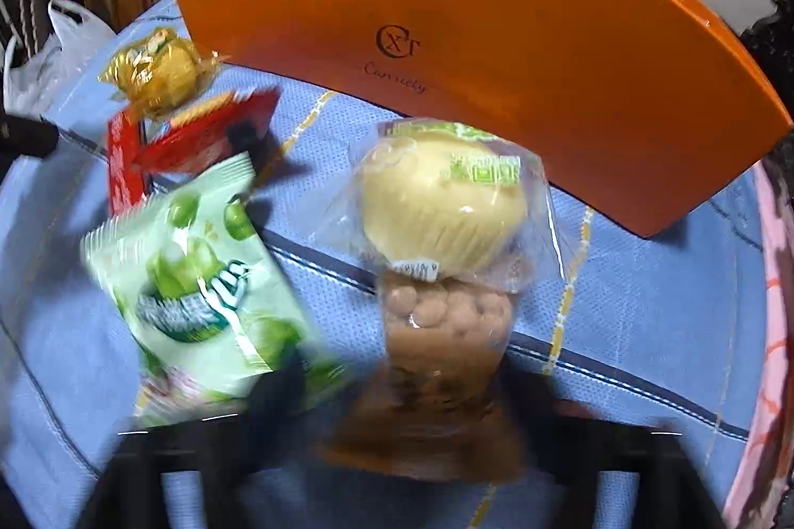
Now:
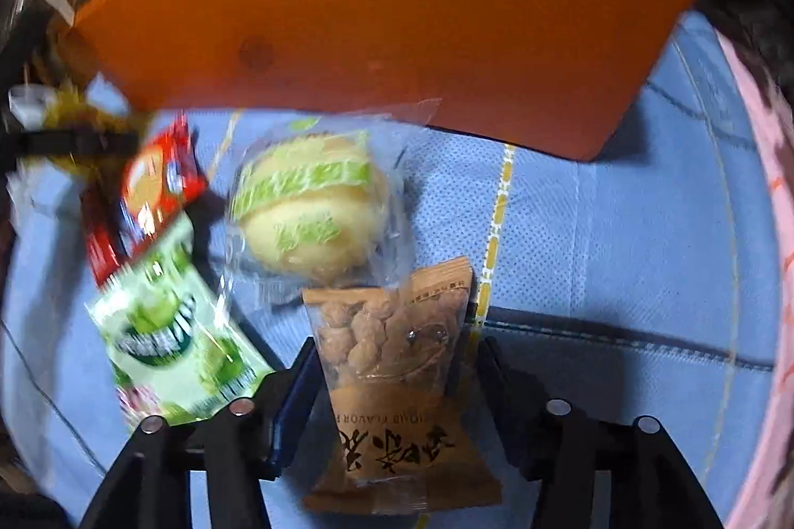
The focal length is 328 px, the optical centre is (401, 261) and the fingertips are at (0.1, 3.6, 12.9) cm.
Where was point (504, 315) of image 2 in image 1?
[571, 357]
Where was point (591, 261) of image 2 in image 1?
[635, 323]
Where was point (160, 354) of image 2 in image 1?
[195, 328]
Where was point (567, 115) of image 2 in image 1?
[647, 198]
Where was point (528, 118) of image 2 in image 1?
[612, 188]
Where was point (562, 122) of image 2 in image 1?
[640, 202]
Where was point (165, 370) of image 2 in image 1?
[200, 348]
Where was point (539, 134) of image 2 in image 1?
[616, 204]
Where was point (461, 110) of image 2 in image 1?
[557, 163]
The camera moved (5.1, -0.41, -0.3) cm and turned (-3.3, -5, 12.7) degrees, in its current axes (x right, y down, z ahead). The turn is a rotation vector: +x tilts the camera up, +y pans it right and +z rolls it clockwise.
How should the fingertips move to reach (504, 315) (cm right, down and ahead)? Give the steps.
Match in image 1: (571, 357)
Lens distortion: too large to triangulate
Depth by eye ≈ 12.3 cm
Right of the camera ≈ 4.0 cm
Down from the camera ≈ 2.1 cm
Offset = (right, down, depth) - fingertips = (4.0, 2.1, 12.3) - (0.1, 3.6, 12.9) = (3.9, -1.5, -0.6) cm
Between the fingers? maybe
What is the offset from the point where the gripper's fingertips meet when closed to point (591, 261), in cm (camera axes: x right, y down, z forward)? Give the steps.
Match in image 1: (635, 323)
Lens distortion: too large to triangulate
Depth by eye ≈ 12.6 cm
Right of the camera ≈ 8.3 cm
Down from the camera ≈ 0.0 cm
Offset = (right, down, depth) - fingertips = (8.3, 0.0, 12.6) - (0.1, 3.6, 12.9) = (8.2, -3.6, -0.3) cm
Between the fingers? no
